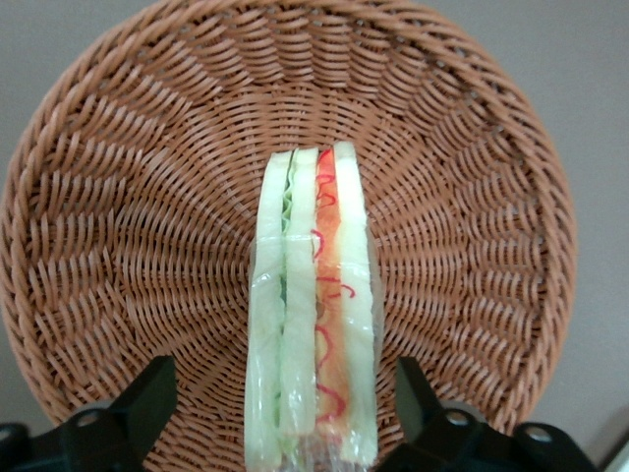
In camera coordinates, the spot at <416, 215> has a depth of 23 cm.
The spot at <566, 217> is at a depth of 19 cm.
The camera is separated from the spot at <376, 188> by 23 cm.
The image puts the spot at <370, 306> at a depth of 15 cm.
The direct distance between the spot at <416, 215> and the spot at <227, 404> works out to 17 cm.
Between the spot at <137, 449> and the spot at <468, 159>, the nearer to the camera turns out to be the spot at <137, 449>.
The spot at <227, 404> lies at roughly 25 cm from the camera.
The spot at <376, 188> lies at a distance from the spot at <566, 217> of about 10 cm.
